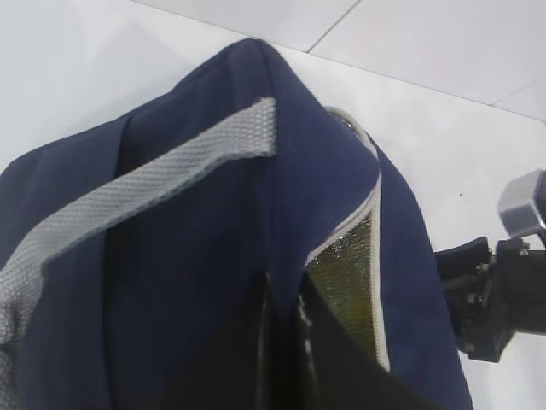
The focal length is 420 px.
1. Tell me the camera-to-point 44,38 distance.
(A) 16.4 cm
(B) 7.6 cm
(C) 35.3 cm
(C) 35.3 cm
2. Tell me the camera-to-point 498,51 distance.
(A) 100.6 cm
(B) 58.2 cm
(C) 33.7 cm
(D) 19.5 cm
(B) 58.2 cm
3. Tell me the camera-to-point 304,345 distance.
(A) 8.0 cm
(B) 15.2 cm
(A) 8.0 cm
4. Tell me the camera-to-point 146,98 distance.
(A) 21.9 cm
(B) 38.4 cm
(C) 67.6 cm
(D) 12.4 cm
(B) 38.4 cm
